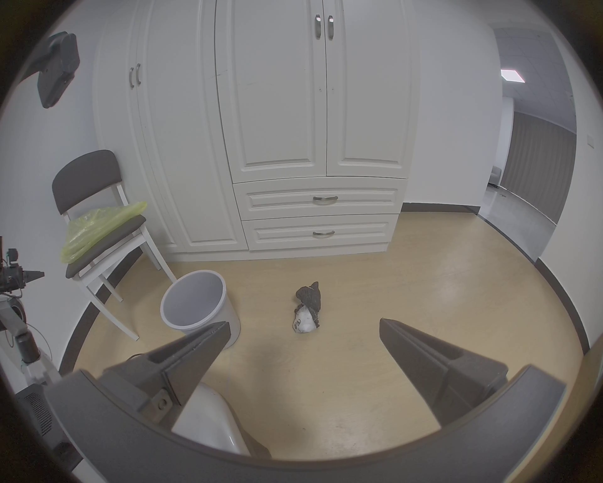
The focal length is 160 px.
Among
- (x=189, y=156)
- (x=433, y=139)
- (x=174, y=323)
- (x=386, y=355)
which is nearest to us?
(x=174, y=323)

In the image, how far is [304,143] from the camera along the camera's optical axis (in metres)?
0.566

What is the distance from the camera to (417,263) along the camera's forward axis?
2.708 ft

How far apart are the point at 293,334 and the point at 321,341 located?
0.110 m

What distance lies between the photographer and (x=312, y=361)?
0.480 m

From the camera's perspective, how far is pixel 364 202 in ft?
2.365

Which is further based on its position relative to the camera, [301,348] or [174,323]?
[301,348]

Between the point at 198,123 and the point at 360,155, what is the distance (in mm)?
662

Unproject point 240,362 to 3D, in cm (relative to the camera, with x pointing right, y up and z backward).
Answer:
(-21.6, -42.2, -47.4)

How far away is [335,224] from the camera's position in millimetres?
784

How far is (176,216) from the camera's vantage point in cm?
70.7

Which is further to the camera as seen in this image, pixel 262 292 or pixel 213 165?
pixel 262 292

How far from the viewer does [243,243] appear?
0.835 meters

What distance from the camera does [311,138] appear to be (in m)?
0.554

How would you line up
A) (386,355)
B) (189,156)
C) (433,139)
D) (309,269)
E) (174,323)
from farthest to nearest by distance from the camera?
1. (433,139)
2. (309,269)
3. (189,156)
4. (386,355)
5. (174,323)

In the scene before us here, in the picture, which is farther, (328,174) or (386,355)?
(328,174)

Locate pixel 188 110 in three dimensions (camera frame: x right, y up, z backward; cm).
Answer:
(-43.5, 51.0, -43.8)

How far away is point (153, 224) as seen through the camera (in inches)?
28.46

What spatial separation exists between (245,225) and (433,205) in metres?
1.717

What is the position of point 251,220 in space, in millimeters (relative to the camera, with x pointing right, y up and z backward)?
(-236, 103, -752)

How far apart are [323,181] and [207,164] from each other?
49.6 centimetres

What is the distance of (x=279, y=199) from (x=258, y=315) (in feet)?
1.661

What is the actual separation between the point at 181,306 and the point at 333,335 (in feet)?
1.875
